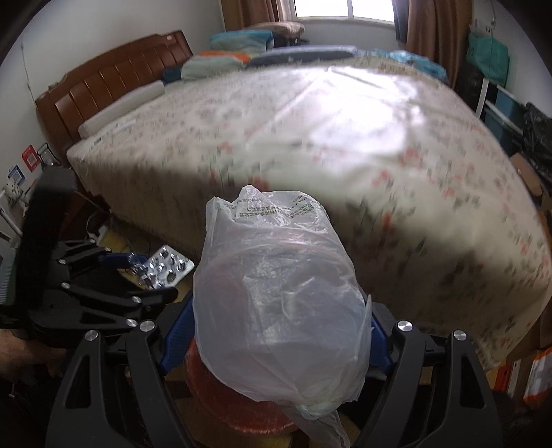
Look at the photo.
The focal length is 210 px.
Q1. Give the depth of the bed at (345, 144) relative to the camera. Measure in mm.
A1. ~258 mm.

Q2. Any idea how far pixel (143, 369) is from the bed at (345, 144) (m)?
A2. ~0.297 m.

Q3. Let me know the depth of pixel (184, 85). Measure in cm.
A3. ~104.4 cm.

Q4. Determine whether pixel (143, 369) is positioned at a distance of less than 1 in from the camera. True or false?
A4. False.

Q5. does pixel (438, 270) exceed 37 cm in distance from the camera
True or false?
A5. False.

